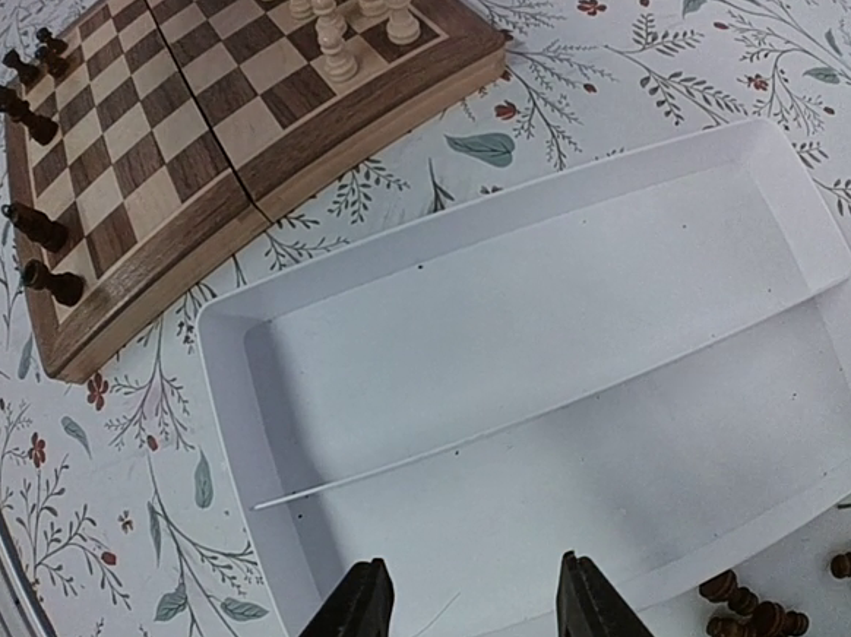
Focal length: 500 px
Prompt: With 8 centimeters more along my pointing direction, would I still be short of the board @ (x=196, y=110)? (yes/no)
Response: yes

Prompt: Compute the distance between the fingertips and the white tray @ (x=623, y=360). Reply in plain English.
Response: 13 centimeters in a straight line.

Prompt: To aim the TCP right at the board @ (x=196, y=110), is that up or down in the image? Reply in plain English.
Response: Go up.

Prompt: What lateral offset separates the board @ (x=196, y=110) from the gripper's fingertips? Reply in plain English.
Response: From here, 14 centimeters left.

